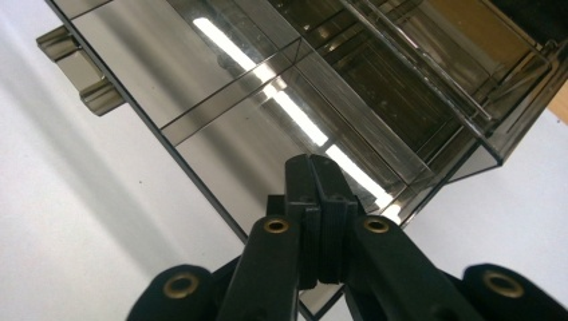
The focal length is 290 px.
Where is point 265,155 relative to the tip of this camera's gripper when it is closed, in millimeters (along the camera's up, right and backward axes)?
(9, -20, -77)

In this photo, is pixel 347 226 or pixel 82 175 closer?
pixel 347 226

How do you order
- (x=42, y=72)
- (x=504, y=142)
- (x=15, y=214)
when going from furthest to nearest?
(x=42, y=72), (x=15, y=214), (x=504, y=142)

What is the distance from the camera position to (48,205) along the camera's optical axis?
15.7 cm

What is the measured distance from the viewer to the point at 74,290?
5.74 inches

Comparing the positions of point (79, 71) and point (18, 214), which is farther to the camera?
point (79, 71)

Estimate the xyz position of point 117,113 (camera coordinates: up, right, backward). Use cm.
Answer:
(3.0, -10.3, -18.0)

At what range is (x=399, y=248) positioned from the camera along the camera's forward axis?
0.063 meters

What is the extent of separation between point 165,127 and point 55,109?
65 mm

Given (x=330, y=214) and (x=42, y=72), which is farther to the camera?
(x=42, y=72)

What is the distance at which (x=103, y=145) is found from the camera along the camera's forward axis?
17.2cm

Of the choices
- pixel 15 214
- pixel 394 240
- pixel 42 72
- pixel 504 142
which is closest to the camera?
pixel 394 240

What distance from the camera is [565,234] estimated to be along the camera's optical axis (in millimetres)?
213

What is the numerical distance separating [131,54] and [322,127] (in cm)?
13.9

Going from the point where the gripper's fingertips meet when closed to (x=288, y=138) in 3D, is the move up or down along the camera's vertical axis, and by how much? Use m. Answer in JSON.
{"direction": "up", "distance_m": 0.021}

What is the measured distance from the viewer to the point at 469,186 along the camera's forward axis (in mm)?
211

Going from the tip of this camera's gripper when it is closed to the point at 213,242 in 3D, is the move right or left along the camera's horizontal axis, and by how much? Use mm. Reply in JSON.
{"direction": "left", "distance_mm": 48}

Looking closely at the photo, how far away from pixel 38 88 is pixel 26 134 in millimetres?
30

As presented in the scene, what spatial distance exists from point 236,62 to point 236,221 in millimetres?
113

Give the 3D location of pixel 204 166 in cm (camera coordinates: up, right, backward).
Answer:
(-0.4, -4.9, -17.9)

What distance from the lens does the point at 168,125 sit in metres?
0.184

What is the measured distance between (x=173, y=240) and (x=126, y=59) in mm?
124

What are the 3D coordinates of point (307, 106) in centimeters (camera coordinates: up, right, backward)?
(3.8, 1.7, -20.7)

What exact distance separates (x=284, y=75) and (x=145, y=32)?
102mm

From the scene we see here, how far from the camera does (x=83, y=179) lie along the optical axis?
0.164 metres

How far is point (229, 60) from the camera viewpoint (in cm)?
20.7

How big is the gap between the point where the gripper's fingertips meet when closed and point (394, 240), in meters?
0.051
